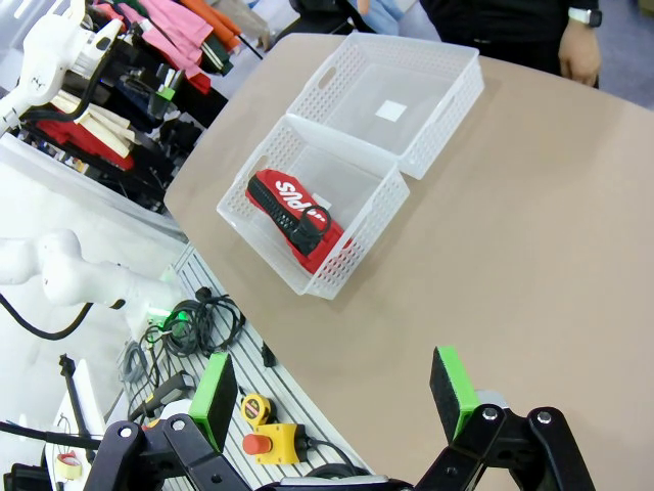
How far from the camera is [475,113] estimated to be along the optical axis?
1.650ft

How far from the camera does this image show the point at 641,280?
0.993 feet

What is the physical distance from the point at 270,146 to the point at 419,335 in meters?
0.42

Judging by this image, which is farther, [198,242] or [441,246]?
[198,242]

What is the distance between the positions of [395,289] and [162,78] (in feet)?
2.05

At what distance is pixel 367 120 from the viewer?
620 mm

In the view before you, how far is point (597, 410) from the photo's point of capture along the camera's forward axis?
28.8 cm

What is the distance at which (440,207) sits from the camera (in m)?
0.48

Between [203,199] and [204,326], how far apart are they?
0.30 meters

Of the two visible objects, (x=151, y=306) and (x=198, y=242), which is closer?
(x=198, y=242)

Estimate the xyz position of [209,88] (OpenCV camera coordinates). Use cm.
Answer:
(-62.8, -87.2, 179.1)

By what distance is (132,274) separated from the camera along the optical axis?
2.881ft

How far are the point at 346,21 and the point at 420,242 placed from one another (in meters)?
1.85

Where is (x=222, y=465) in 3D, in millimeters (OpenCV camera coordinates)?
(-25, 51, 76)

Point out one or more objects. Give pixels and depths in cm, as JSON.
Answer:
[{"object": "red button", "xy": [255, 447], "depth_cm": 55.3}, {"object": "tape measure", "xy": [255, 407], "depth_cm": 65.1}]

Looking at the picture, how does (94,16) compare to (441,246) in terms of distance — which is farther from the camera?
(94,16)

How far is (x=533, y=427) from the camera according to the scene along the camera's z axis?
0.08m

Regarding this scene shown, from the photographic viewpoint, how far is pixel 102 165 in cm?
180.0
